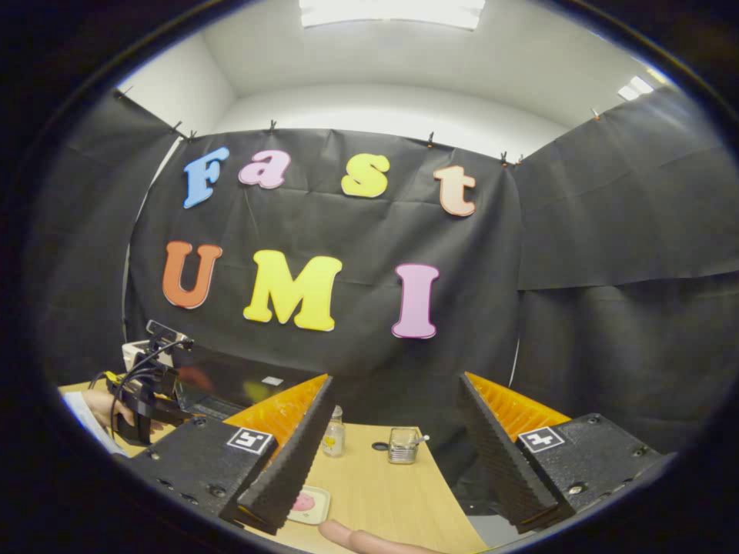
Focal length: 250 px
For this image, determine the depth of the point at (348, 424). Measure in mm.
About 695mm
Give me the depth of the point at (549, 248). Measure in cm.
About 73.2cm
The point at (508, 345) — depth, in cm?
About 82.1cm
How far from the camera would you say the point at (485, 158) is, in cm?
About 104.0cm
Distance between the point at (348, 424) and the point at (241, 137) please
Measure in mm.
About 1498mm
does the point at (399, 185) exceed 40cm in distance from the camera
Yes
